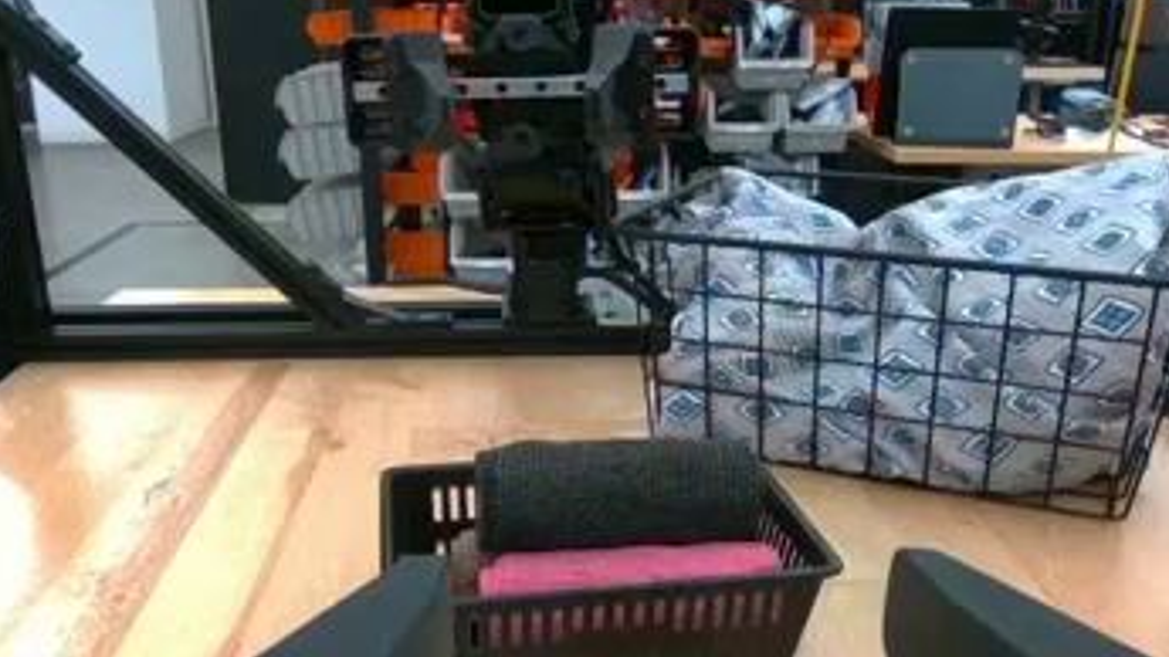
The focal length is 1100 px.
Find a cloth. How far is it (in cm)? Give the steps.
Position in the image: (628, 567)
Endpoints: (482, 575), (776, 559)
Size in the image = √((776 − 482)² + (575 − 559)²) = 294 px
True size ≈ 10.4 cm
Depth = focal length × true size ÷ size in the image = 1100 × 10.4 ÷ 294 = 38.9 cm
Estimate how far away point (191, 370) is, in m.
0.737
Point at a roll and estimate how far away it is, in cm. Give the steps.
Position in the image: (574, 492)
Endpoints: (480, 501), (760, 483)
Size in the image = √((760 − 480)² + (501 − 483)²) = 281 px
True size ≈ 10.3 cm
Depth = focal length × true size ÷ size in the image = 1100 × 10.3 ÷ 281 = 40.3 cm
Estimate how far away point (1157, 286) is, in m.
0.465
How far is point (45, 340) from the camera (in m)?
0.760
